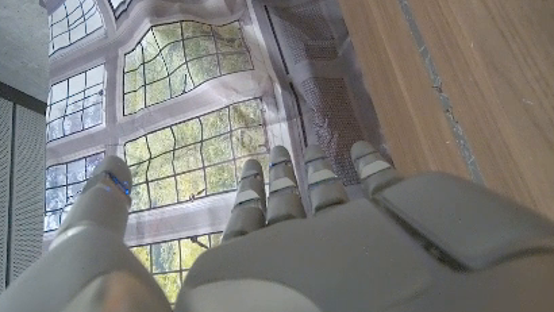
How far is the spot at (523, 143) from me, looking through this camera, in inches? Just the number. 9.7
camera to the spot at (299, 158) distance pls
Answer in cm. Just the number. 55.9
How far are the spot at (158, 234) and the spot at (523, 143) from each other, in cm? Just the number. 56.1
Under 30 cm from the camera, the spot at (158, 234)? no
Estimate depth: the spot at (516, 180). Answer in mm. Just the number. 265
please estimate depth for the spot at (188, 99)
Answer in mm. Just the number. 626
